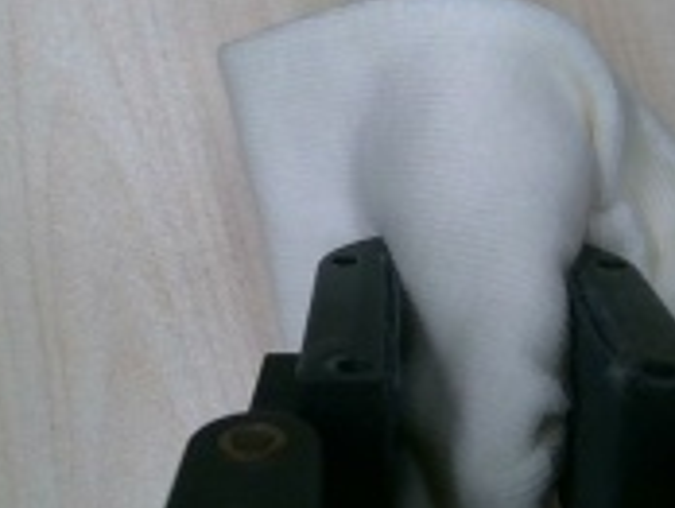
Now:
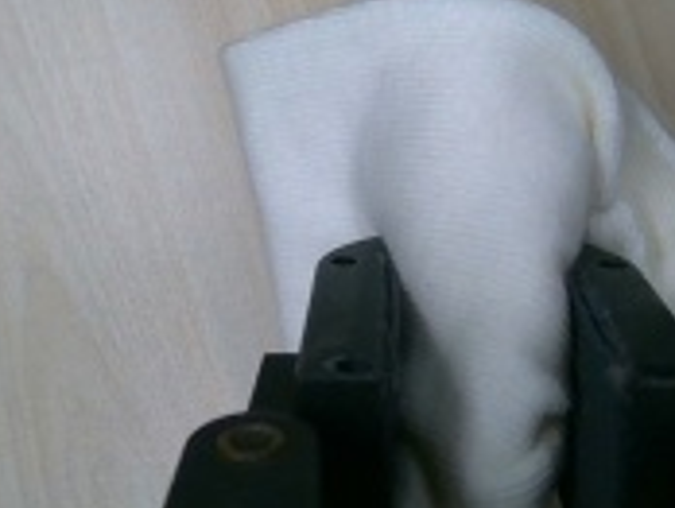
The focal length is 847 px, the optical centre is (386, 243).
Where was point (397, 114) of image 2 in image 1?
moved
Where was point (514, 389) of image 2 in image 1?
moved
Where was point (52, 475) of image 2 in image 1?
out of view
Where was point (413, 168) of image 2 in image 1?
moved
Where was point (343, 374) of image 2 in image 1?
on the gripper
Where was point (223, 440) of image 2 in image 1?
on the gripper
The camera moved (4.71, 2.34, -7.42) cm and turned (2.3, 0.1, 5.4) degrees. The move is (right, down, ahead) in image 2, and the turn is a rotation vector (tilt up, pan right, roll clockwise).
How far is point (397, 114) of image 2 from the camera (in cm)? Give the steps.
Same point in image 1: it moved, so can't triangulate
Depth by eye ≈ 9.8 cm
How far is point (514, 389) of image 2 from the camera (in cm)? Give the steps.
Same point in image 1: it moved, so can't triangulate
Depth by eye ≈ 8.8 cm
